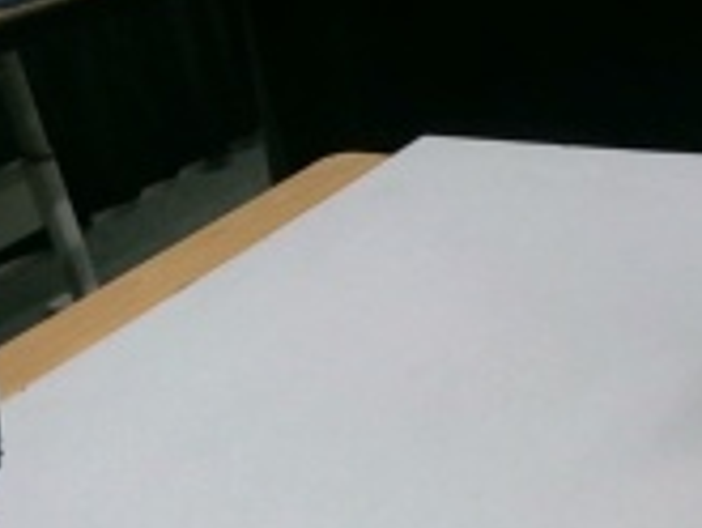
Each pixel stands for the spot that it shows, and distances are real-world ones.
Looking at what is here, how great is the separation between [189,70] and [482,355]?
2.325 metres

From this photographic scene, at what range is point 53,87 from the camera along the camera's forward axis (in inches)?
92.49

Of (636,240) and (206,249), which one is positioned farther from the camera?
(206,249)

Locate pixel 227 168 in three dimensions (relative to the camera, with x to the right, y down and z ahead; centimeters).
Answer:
(-36.4, -28.0, 275.8)

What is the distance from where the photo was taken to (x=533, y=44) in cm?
144.3

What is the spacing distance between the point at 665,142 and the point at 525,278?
0.911 m

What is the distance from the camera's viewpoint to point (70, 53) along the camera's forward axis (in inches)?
93.11

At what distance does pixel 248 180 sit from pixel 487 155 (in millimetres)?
1975

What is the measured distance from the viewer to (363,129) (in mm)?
1704

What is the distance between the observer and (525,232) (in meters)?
0.572

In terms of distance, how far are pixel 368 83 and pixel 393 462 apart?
1.347 m

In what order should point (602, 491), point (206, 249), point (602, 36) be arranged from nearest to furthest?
1. point (602, 491)
2. point (206, 249)
3. point (602, 36)

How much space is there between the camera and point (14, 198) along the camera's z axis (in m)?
1.864

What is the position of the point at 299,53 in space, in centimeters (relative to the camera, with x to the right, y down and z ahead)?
(-8.8, -36.2, 162.3)

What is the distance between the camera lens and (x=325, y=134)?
5.547 feet

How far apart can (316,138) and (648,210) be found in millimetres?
1161

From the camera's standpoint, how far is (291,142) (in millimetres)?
1680

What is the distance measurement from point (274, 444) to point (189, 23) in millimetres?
2360

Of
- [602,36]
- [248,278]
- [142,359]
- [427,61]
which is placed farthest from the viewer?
[427,61]

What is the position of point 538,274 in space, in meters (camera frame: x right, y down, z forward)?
(0.105, 0.006, 0.520)

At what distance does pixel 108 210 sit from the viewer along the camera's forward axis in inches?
99.69

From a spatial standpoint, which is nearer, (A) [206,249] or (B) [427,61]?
(A) [206,249]
